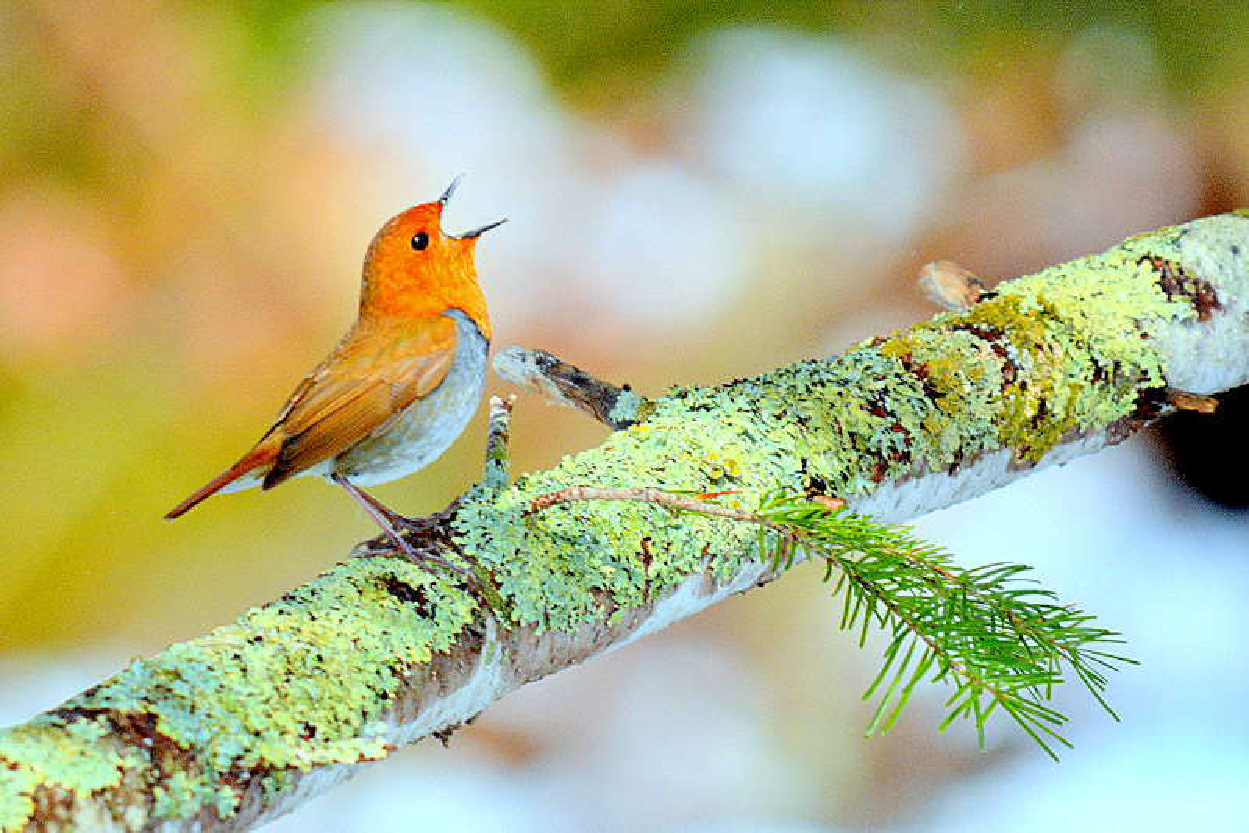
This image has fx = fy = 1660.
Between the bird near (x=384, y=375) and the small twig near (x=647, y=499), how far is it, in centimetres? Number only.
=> 10.9
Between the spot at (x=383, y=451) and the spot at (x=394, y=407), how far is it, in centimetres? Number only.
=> 1.6
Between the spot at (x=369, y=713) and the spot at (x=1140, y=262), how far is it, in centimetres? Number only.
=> 37.8
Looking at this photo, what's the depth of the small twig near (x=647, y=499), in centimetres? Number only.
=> 47.1
